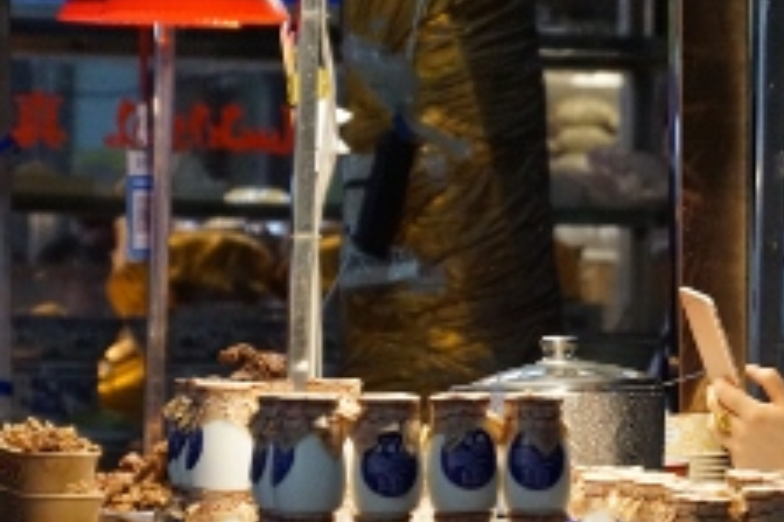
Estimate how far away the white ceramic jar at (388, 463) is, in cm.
640.0
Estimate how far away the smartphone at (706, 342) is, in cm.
670.0
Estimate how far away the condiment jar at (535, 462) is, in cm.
636.0
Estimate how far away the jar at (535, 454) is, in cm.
636.0
